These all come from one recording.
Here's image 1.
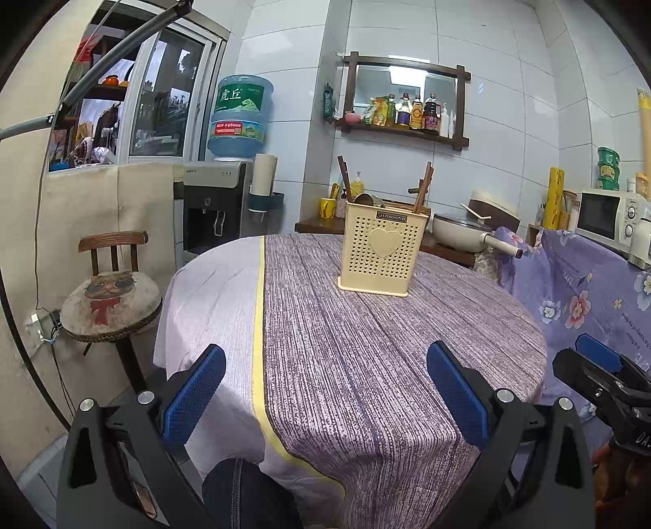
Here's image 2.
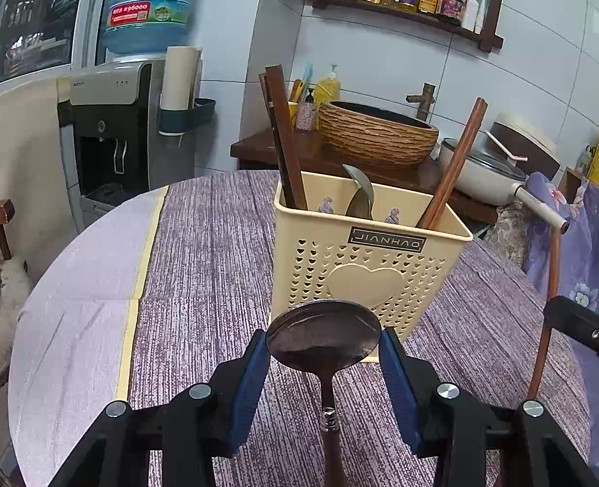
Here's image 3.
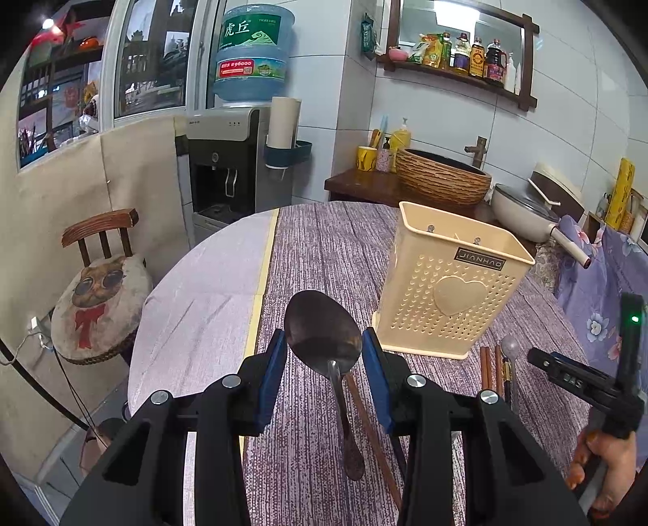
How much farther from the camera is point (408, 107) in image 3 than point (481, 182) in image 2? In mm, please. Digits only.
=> 268
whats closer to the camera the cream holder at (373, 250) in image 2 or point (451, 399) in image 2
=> point (451, 399) in image 2
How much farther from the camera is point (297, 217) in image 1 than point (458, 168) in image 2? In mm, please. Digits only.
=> 913
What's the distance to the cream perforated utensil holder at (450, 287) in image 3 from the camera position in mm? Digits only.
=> 208
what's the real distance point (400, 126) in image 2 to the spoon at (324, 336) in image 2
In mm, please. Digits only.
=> 731
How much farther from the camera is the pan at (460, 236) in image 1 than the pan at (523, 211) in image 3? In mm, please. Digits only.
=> 316
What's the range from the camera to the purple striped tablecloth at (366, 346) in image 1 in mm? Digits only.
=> 293
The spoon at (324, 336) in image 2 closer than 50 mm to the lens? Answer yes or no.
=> no
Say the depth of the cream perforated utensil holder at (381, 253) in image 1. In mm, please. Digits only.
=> 420
